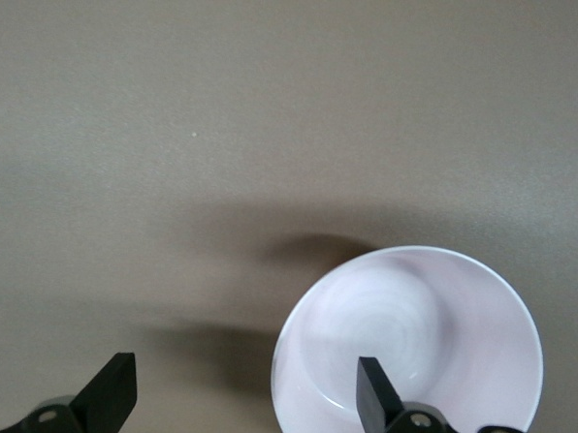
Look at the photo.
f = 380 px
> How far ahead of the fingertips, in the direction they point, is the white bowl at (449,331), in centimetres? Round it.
Along the gripper's pointing direction, the white bowl at (449,331) lies ahead of the fingertips by 3 centimetres.
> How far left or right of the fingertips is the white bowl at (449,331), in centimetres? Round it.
Measured left/right from the fingertips, the white bowl at (449,331) sits 10 centimetres right.
